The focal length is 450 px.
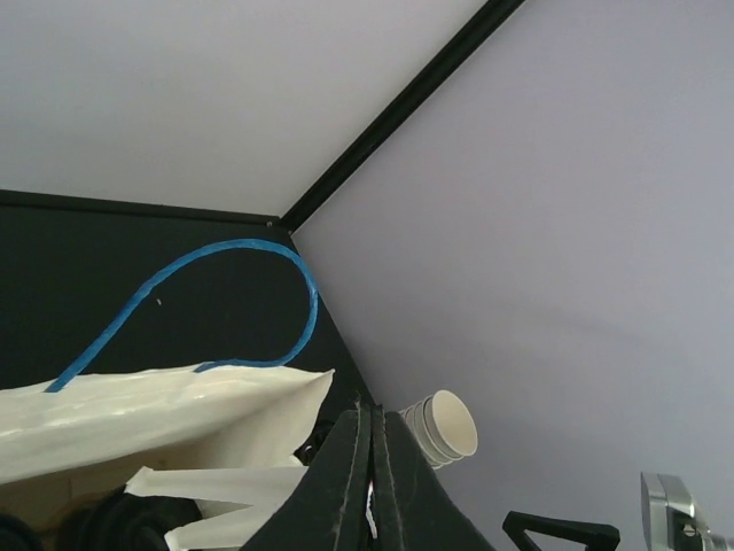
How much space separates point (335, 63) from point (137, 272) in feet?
1.28

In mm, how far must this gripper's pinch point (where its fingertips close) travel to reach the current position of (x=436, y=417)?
495

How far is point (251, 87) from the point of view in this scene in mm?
585

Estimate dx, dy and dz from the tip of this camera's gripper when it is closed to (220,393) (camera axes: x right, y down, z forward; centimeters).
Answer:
(-10.1, 4.5, 21.1)

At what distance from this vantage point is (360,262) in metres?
0.85

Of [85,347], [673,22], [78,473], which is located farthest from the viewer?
[673,22]

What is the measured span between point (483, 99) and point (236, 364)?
592 millimetres

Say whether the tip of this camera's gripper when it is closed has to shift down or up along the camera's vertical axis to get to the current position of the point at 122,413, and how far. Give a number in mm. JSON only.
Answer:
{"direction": "down", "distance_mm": 45}

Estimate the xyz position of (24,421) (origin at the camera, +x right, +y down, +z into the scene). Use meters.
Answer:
(-0.164, 0.068, 0.212)

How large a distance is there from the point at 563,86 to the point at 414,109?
0.24 meters

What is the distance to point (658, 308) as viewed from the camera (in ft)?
1.88

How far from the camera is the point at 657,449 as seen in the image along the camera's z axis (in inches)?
22.96

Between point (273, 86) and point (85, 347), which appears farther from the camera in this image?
point (273, 86)

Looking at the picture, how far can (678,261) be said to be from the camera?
1.833 feet

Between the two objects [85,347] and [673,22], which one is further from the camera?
[673,22]

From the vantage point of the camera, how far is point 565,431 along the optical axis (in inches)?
25.58

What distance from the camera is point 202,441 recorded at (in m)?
0.41

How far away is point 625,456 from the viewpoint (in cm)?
60.6

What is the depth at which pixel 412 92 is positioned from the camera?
741 millimetres

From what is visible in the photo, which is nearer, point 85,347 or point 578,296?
point 85,347

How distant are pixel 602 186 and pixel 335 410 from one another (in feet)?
1.64

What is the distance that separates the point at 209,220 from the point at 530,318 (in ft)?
1.76

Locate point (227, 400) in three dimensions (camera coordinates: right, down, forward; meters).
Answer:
(-0.102, 0.088, 0.325)

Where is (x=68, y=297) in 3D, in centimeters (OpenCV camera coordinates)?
(-34.2, 2.2, 50.8)

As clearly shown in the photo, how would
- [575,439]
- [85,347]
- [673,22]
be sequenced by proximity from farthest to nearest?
1. [575,439]
2. [673,22]
3. [85,347]

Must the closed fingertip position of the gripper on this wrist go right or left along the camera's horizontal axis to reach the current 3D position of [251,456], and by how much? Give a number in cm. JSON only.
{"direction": "left", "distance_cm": 8.8}

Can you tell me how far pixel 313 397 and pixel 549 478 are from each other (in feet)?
1.70
